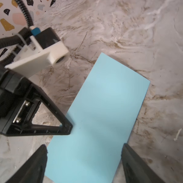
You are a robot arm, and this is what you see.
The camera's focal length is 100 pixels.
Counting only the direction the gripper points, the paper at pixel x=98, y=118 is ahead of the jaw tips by 6.2 centimeters.
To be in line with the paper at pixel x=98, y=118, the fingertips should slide 2.3 centimeters to the right.
